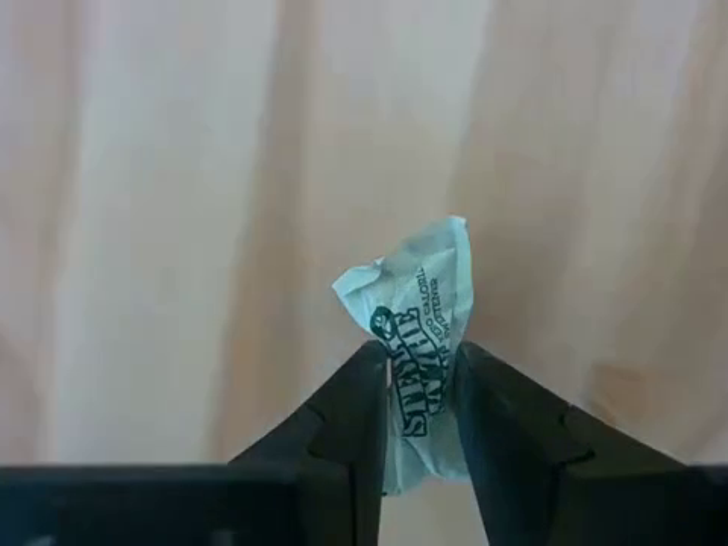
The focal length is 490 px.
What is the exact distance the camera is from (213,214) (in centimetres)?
11.8

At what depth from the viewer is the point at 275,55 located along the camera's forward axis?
11.1 centimetres

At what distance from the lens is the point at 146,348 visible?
4.93 inches

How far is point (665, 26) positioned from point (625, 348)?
0.073m

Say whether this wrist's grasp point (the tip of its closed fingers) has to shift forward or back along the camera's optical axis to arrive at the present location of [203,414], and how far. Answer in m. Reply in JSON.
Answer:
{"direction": "forward", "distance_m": 0.018}

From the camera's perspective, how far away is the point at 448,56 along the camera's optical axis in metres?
0.109

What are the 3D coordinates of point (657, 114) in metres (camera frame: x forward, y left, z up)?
(0.107, -0.066, 0.035)

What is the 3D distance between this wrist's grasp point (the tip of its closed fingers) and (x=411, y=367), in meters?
0.003

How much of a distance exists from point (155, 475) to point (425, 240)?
0.082 m

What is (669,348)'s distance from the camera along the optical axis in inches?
4.57

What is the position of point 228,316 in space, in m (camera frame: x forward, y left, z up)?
(0.122, 0.033, -0.011)

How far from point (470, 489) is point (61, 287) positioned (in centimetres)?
11.6

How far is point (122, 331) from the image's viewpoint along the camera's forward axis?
0.409 ft

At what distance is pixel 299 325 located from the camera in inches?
4.78

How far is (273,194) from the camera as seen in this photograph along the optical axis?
0.382 ft

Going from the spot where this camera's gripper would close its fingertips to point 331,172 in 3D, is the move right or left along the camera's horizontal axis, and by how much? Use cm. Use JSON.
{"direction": "left", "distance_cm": 2.1}

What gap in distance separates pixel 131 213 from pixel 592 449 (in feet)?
0.360

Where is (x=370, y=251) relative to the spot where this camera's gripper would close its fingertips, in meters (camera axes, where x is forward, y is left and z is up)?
(0.008, 0.011, 0.025)

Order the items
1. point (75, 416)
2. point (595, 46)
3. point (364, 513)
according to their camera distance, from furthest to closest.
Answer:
point (75, 416)
point (595, 46)
point (364, 513)

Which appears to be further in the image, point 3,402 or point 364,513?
point 3,402

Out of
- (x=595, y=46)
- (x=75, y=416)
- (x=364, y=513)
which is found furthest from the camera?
(x=75, y=416)

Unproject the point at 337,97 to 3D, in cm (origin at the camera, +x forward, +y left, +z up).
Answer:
(11.2, 0.6, 4.0)

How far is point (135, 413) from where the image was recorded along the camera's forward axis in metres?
0.128

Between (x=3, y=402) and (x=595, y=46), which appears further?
(x=3, y=402)

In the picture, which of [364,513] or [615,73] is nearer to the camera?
[364,513]

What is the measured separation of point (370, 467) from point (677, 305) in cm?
9.0

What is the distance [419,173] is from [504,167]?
1.9cm
